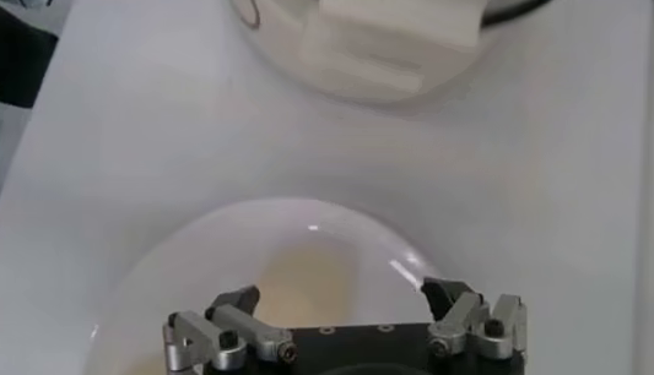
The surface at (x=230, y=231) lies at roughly 34cm from the camera.
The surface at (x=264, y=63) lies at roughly 40cm from the camera.
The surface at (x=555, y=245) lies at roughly 41cm from the camera.
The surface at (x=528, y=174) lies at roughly 43cm from the camera.
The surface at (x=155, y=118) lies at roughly 37cm from the camera.
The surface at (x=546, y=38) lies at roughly 46cm from the camera.
